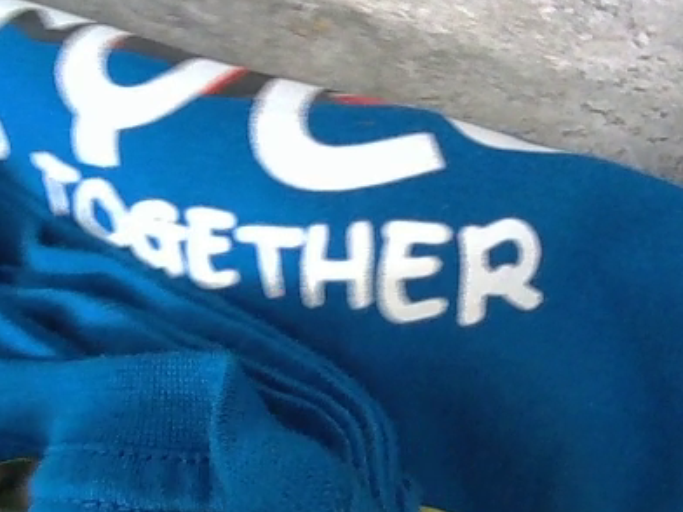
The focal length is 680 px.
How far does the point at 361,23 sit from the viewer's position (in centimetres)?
12.4

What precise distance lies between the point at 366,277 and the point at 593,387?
3.7 centimetres

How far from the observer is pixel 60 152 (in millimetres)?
123

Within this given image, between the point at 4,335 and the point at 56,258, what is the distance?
0.016 metres

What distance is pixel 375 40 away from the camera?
0.404 ft

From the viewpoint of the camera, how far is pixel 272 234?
0.106m

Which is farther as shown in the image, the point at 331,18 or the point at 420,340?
the point at 331,18

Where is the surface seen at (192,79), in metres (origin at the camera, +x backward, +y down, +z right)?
(-0.116, -0.029, -0.025)

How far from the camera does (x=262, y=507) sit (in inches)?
2.90

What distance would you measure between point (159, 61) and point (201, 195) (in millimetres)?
27

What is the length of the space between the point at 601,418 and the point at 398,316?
0.034m

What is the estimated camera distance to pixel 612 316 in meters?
0.097

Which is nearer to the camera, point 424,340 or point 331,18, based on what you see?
point 424,340

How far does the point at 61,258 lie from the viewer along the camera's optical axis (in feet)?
0.405

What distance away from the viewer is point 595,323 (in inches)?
3.82

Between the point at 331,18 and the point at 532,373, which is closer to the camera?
the point at 532,373

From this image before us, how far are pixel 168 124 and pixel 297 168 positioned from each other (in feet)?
0.080

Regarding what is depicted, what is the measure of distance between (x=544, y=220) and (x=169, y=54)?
71 millimetres

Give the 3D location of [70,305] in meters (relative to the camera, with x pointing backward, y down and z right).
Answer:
(-0.119, 0.009, -0.047)

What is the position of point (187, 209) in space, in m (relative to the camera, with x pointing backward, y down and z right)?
(-0.111, -0.007, -0.025)

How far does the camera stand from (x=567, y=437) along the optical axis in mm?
99
